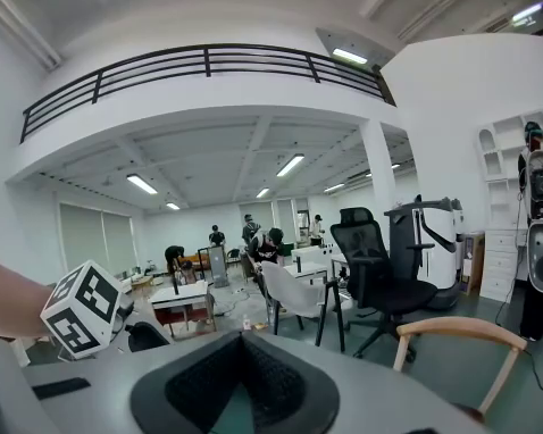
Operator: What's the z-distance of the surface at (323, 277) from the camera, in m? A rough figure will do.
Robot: Approximately 1.87 meters.
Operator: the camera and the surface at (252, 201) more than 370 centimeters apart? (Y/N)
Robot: Y.
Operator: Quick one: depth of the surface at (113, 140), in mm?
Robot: Approximately 1731 millimeters.
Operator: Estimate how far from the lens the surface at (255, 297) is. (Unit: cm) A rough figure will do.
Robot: Approximately 305 centimeters.
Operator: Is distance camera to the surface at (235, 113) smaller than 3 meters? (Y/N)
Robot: Y.
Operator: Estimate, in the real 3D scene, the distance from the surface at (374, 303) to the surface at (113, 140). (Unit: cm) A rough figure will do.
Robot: Approximately 336 centimeters.
